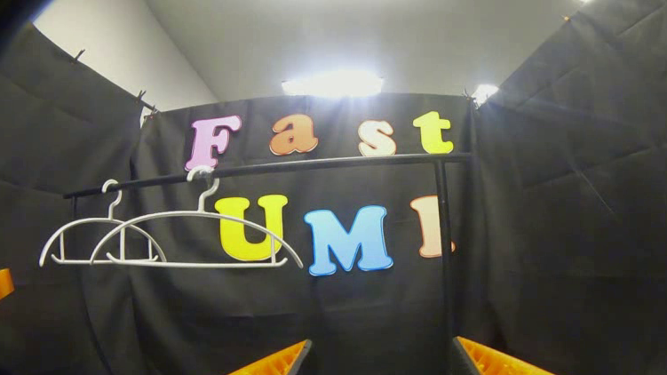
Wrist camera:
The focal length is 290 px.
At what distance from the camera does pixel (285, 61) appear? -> about 285.1 cm
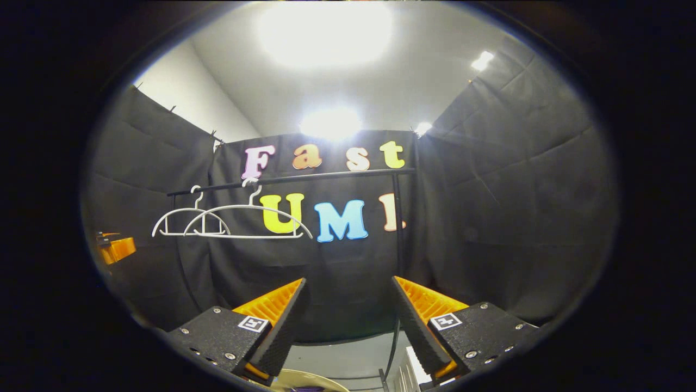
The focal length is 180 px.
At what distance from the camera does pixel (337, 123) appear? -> about 310.3 cm
